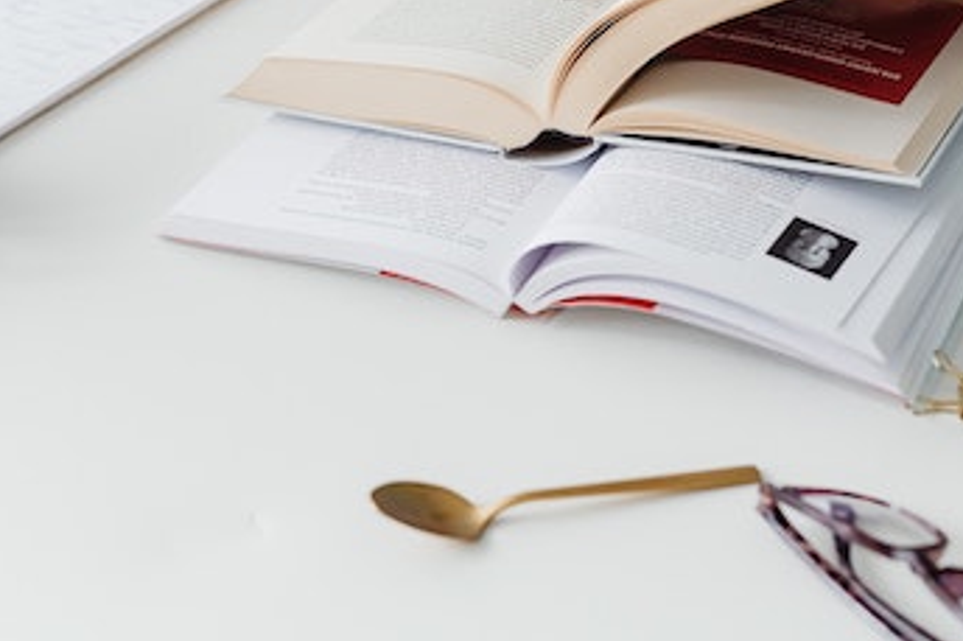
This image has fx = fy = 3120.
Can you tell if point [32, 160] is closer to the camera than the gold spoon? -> No
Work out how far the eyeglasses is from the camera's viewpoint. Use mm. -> 990 mm
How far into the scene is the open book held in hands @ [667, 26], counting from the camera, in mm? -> 1146 mm
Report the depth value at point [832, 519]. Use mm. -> 1011 mm
